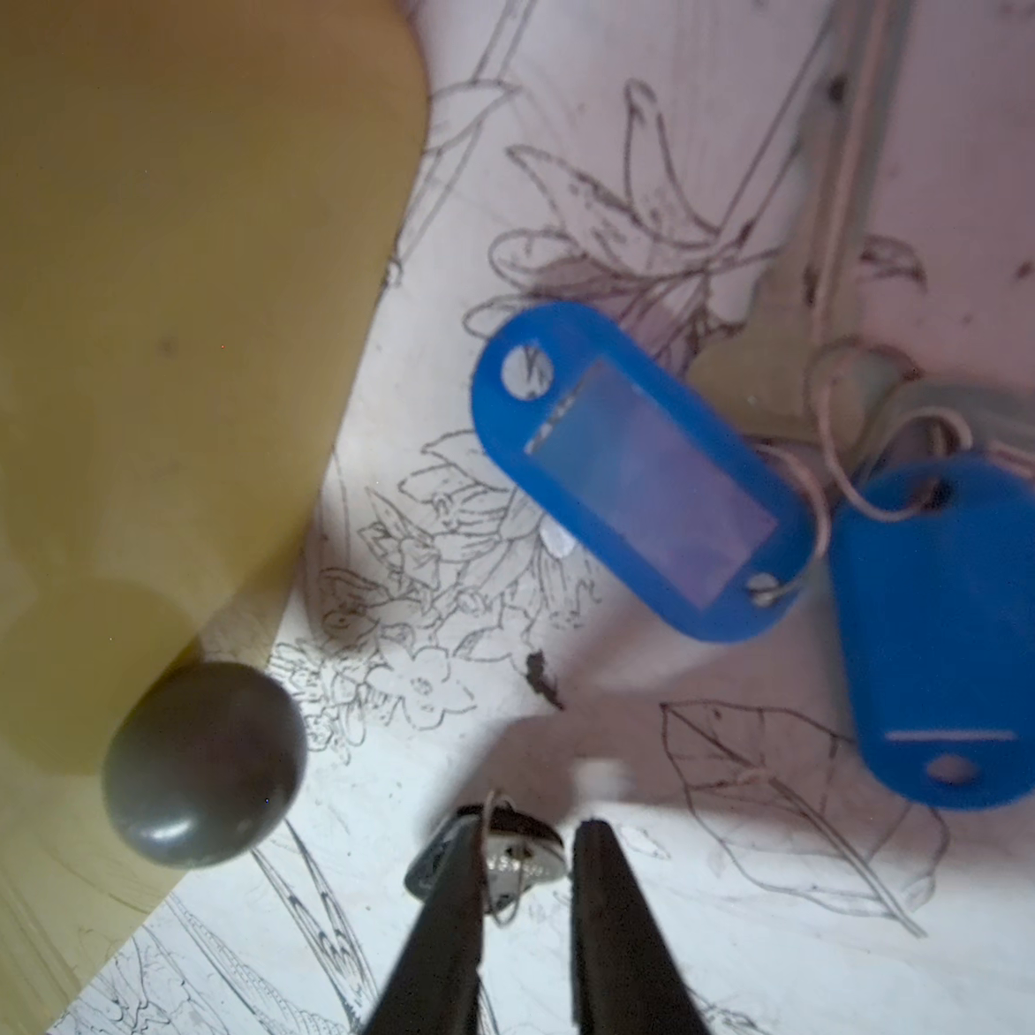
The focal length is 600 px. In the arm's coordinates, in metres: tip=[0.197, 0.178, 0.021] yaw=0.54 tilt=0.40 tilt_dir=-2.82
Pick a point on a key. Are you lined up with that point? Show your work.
Key: pixel (523, 853)
Spot straight below the gripper: (569, 785)
Error right in the image ≈ -0.007 m
Error up in the image ≈ -0.014 m
Image right, in the arm's axes = (cos(yaw), sin(yaw)) = (cos(0.54), sin(0.54)) = (0.858, 0.514)
Image up, in the arm's axes = (-sin(yaw), cos(yaw)) = (-0.514, 0.858)
Move = error right * image right + error up * image up = -0.007 * (0.858, 0.514) + (-0.014) * (-0.514, 0.858) = (0.001, -0.016) m
Target = tip + move = (0.197, 0.178) + (0.001, -0.016) = (0.198, 0.162) m
Length of the move = sqrt(0.001^2 + (-0.016)^2) = 0.016 m
Lined up (within 0.02 m)? 0.016 < 0.02, so yes
